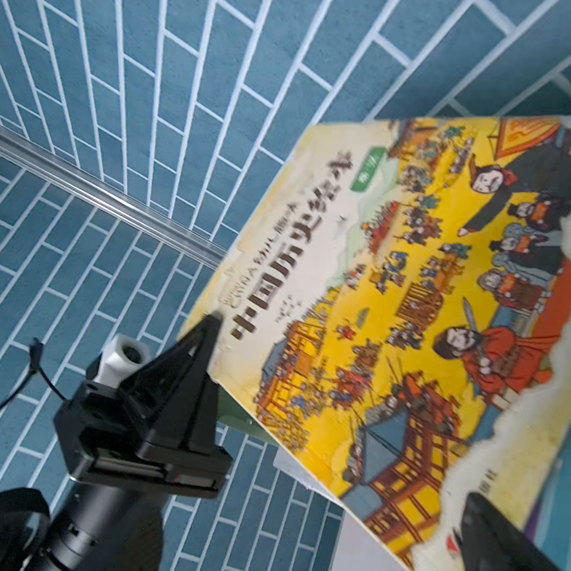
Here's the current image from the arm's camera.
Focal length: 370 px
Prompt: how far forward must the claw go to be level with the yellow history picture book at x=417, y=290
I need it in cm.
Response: around 10.0 centimeters

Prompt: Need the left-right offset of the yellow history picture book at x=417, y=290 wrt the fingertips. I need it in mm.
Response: right by 58 millimeters

